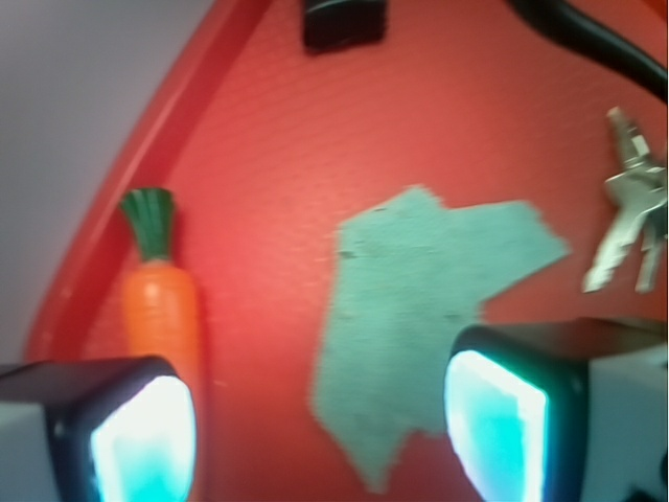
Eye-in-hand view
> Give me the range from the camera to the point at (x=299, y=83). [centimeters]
approximately 16.4 centimeters
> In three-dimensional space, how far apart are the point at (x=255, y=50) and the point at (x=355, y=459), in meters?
approximately 0.191 meters
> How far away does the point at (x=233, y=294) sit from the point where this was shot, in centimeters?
approximately 14.5 centimeters
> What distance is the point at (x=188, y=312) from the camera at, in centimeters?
approximately 12.9 centimeters
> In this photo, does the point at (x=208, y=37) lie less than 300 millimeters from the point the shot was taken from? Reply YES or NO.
YES
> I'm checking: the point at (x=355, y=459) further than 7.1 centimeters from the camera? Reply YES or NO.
YES
